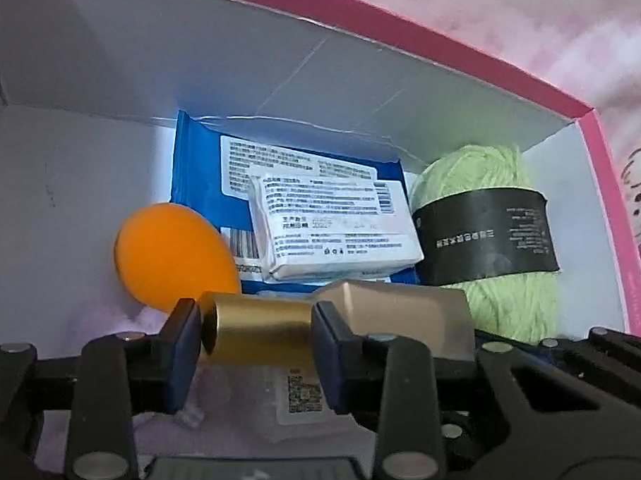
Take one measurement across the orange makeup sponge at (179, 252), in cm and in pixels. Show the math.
Actual size ~ 4.0 cm
Edge pixels: (118, 270), (223, 241)
Size in the image = sqrt((223 - 118)**2 + (270 - 241)**2) = 109 px
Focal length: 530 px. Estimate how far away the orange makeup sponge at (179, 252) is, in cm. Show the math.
Depth = focal length * actual size / size in the image = 530 * 4.0 / 109 = 19.4 cm
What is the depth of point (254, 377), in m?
0.19
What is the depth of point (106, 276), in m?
0.21
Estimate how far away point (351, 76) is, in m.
0.21
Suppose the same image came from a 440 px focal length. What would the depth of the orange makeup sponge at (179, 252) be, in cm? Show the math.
Depth = focal length * actual size / size in the image = 440 * 4.0 / 109 = 16.1 cm
